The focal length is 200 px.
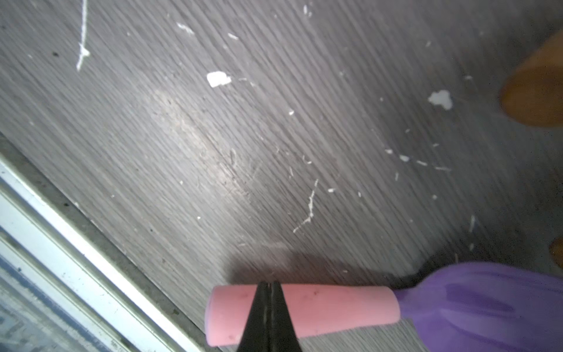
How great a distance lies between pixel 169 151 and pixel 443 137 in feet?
0.448

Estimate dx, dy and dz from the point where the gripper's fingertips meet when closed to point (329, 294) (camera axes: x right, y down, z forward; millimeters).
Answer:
(31, 9, 12)

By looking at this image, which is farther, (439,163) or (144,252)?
(144,252)

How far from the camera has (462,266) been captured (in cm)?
10.3

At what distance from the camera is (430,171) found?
0.096m

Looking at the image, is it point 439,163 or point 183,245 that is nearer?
point 439,163

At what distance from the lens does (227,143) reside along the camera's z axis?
10.2 centimetres

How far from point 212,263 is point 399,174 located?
0.115 meters

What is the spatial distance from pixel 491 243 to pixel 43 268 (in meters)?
0.276

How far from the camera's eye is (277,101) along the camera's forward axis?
0.095 meters

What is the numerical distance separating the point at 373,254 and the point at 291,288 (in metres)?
0.049

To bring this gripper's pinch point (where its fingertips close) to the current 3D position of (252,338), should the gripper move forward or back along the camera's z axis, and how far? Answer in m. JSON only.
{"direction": "back", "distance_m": 0.033}

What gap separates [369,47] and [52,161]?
0.179 meters

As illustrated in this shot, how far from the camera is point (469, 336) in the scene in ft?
0.350

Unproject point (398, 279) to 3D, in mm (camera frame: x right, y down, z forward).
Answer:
(73, 55, 113)

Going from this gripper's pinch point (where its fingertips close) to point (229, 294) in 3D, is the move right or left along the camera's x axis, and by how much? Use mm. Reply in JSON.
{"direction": "left", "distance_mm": 22}

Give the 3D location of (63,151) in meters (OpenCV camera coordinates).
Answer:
(-0.119, -0.014, 0.112)

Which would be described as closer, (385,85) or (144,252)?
(385,85)

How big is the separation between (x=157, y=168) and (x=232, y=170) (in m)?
0.043

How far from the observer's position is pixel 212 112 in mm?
99

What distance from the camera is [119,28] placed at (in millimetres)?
93

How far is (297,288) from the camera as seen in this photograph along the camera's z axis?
0.109m

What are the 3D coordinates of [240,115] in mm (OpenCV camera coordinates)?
(-15, -29, 98)

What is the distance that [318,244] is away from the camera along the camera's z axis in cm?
11.2

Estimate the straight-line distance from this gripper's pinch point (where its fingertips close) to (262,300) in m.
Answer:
0.018
